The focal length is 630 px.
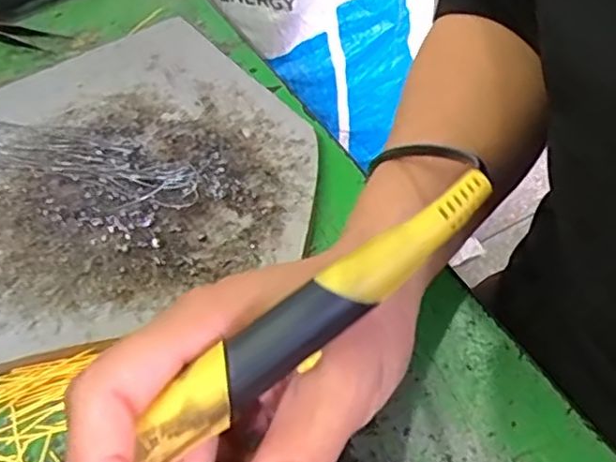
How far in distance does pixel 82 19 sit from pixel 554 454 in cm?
47.8

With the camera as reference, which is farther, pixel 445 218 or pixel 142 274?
pixel 142 274

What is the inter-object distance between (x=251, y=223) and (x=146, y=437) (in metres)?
0.160

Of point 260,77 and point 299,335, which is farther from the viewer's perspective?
point 260,77

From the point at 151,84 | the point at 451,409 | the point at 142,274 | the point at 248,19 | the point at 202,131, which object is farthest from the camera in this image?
the point at 248,19

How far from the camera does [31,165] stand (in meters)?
0.380

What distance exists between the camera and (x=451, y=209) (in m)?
0.182

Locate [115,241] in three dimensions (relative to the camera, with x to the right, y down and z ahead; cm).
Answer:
(-9.7, 0.5, 32.6)

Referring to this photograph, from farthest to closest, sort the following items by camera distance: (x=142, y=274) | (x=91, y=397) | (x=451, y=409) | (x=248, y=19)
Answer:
(x=248, y=19)
(x=142, y=274)
(x=451, y=409)
(x=91, y=397)

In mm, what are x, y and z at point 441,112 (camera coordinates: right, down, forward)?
(59, -53, 276)

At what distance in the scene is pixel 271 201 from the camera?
1.084 feet

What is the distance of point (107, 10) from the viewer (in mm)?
526

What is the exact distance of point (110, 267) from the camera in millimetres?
316

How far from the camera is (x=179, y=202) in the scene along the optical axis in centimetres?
33.8

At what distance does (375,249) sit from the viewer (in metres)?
0.181

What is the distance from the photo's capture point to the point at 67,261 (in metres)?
0.326

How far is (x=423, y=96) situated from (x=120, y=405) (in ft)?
0.631

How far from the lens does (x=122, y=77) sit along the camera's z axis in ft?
1.425

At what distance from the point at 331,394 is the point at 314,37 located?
589 millimetres

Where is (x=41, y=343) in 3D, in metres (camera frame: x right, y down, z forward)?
(-0.119, 0.050, 0.291)

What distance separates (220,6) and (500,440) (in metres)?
0.580

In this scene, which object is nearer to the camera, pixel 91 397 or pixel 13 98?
pixel 91 397

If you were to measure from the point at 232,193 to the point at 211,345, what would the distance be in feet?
0.532
